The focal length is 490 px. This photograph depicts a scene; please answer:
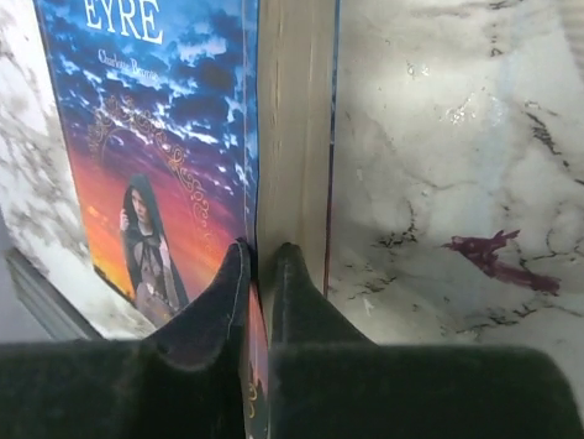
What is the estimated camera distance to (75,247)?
0.374 m

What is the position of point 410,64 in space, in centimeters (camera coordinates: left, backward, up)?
(-2.9, -11.8, 3.8)

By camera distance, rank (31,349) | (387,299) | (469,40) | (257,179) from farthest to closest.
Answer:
(387,299), (257,179), (469,40), (31,349)

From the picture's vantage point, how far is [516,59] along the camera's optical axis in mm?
100

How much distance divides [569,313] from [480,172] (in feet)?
0.126

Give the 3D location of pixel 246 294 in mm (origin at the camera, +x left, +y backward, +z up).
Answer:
(10, -106, -16)

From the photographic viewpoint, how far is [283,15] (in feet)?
0.359

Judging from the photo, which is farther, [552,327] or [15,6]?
[15,6]

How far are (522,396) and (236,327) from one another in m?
0.061

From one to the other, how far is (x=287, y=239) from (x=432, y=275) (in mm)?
42

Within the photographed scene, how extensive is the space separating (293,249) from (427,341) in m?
0.051

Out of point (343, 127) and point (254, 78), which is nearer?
point (254, 78)

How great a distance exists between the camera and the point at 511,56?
10.0 cm

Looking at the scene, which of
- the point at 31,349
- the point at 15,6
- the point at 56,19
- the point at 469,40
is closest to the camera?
the point at 31,349

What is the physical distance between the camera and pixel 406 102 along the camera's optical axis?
4.82 inches

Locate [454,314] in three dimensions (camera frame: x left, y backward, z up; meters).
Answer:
(-0.046, -0.137, -0.027)

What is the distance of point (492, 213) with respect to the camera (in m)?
0.117

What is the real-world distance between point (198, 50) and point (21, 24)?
0.232 metres

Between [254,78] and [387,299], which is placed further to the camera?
[387,299]

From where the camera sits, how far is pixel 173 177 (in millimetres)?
160

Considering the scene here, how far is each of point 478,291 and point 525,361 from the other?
0.102 meters

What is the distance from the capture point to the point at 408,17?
0.371 feet

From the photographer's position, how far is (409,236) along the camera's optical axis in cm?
13.8
